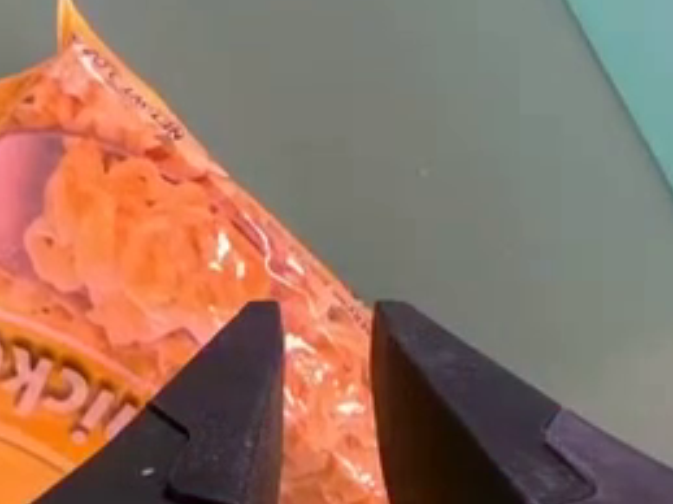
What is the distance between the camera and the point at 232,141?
7.03 inches

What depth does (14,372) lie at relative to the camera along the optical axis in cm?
12.0

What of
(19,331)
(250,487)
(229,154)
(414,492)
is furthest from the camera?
(229,154)

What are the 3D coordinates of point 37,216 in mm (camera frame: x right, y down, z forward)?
(-46, -5, 128)

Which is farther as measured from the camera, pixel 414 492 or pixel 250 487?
pixel 414 492

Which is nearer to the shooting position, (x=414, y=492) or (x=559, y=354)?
(x=414, y=492)

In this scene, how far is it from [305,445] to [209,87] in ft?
0.273

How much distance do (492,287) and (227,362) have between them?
0.372ft

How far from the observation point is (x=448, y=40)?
7.88 inches

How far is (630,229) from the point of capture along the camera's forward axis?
0.670ft

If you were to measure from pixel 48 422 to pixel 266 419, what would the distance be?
0.188ft

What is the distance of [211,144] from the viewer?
0.177 metres

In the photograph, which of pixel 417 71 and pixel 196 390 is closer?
pixel 196 390

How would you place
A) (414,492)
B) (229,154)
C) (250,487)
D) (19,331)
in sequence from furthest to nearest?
(229,154)
(19,331)
(414,492)
(250,487)

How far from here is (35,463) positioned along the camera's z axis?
119 mm

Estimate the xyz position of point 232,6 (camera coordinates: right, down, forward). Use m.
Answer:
(-0.023, -0.054, 0.185)

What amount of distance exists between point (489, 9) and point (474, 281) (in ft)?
0.221

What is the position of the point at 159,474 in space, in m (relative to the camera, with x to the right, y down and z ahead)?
(-0.013, 0.017, 0.064)

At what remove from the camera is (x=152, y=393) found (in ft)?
0.411

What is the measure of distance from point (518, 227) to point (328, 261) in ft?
0.150

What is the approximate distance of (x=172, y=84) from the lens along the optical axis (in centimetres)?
17.7

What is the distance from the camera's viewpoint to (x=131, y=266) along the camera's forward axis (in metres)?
0.130

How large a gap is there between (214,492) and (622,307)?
155 millimetres
